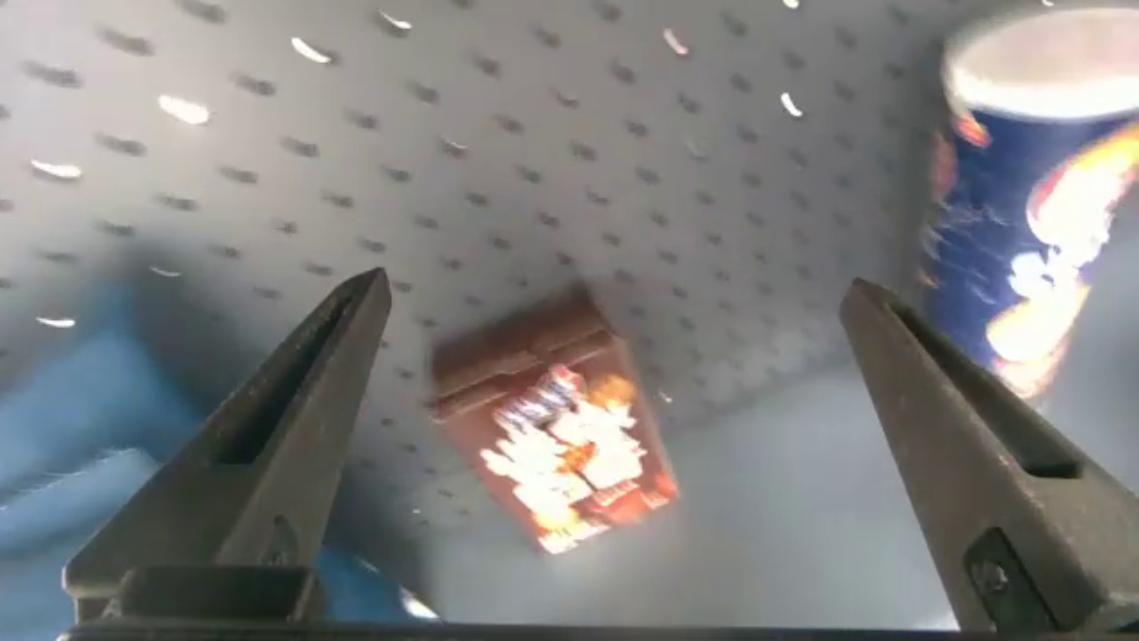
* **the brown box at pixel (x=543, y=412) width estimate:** 3 inches
